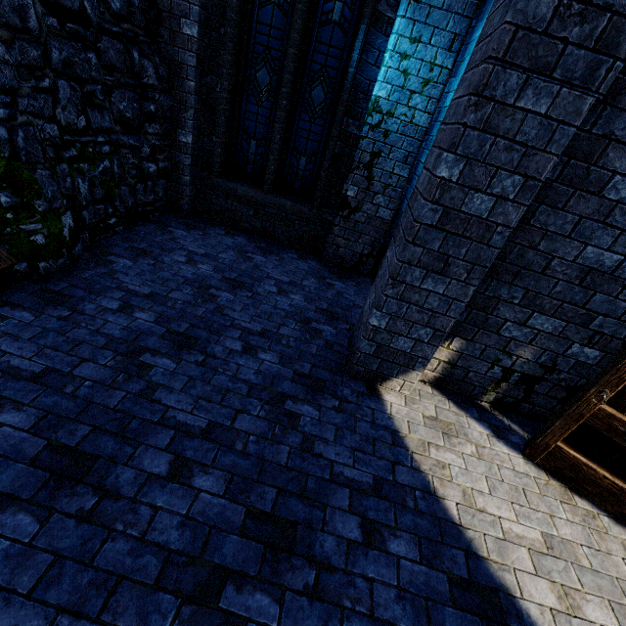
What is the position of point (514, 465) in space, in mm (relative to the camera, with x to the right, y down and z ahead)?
(2080, 1574, 3238)

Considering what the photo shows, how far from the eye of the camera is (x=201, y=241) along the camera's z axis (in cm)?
558

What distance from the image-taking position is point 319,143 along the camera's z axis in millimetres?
5781

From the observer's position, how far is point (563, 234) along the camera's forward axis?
2826 mm

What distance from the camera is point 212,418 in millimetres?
2756

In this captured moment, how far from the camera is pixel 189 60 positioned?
494 centimetres

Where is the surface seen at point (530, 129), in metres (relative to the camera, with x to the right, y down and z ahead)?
(1.57, -1.32, 2.26)

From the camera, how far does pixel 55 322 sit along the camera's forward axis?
10.4 ft

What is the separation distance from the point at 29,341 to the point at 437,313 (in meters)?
3.87

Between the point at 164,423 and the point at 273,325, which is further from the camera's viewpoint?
the point at 273,325

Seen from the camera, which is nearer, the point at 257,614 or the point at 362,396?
the point at 257,614

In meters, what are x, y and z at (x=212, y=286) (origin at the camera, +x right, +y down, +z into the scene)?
(-1.44, -0.39, 4.49)

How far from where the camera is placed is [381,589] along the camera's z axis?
2057 millimetres

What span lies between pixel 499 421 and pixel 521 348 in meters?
0.94

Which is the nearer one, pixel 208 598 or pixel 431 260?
pixel 208 598

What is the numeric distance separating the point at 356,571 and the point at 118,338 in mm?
2938

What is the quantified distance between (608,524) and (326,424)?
2.81m

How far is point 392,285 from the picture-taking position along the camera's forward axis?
303 centimetres

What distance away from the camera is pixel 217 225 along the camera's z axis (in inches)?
251

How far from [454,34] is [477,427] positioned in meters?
5.15

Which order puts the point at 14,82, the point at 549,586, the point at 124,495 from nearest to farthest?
the point at 124,495
the point at 549,586
the point at 14,82

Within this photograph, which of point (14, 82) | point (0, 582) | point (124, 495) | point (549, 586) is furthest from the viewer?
point (14, 82)

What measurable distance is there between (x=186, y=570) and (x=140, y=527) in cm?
40
